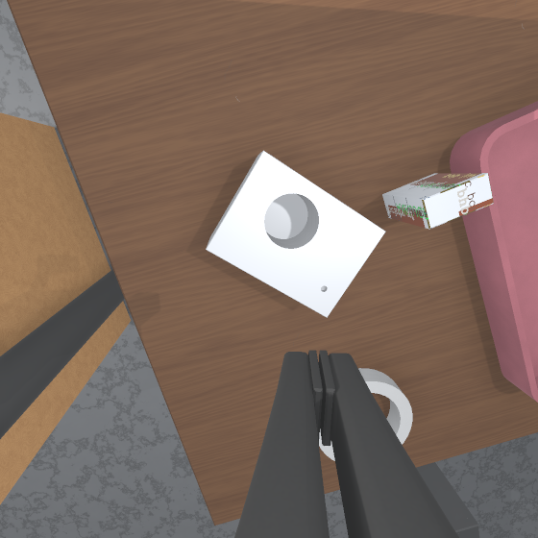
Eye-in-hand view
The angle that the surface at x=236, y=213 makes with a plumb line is 90 degrees.
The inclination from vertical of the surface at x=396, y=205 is 0 degrees.
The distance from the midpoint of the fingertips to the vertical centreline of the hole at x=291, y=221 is 2.8 cm.
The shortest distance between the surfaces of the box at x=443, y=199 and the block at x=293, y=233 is 2.6 cm.
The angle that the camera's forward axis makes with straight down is 16 degrees.
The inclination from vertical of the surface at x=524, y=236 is 90 degrees.
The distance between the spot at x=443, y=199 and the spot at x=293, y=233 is 11.9 cm.
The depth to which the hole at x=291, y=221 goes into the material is 4.1 cm.
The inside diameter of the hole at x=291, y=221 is 4.1 cm.
